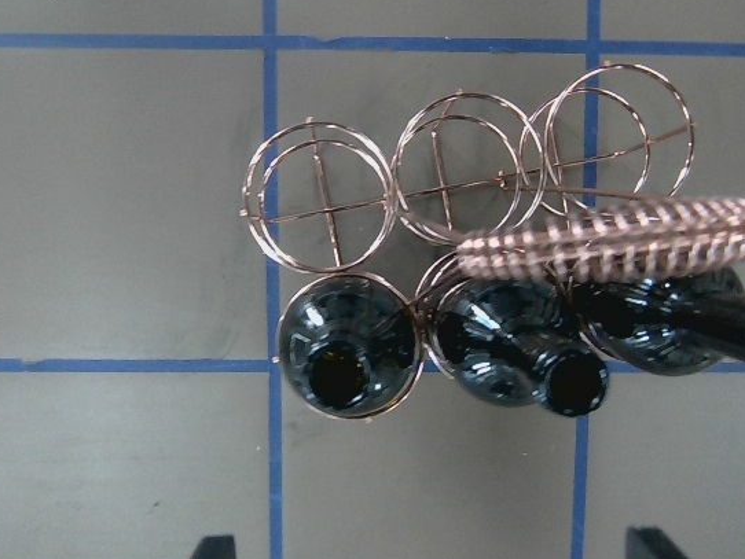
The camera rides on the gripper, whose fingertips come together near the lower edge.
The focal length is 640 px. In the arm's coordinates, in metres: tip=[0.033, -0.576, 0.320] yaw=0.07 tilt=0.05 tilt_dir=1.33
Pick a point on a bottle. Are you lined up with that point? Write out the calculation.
Bottle: at (351, 345)
Where the gripper would land: (390, 368)
Gap right in the image ≈ -0.021 m
Gap up in the image ≈ 0.044 m
Image right, in the arm's axes = (cos(yaw), sin(yaw)) = (cos(0.07), sin(0.07)) = (0.998, 0.070)
Image up, in the arm's axes = (-sin(yaw), cos(yaw)) = (-0.070, 0.998)
Move = gap right × image right + gap up × image up = -0.021 × (0.998, 0.070) + 0.044 × (-0.070, 0.998) = (-0.024, 0.042) m
Target = tip + move = (0.033, -0.576) + (-0.024, 0.042) = (0.009, -0.534) m
Distance to move = √((-0.024)² + 0.042²) = 0.048 m
Lined up (within 0.02 m)? 0.048 ≥ 0.02, so no
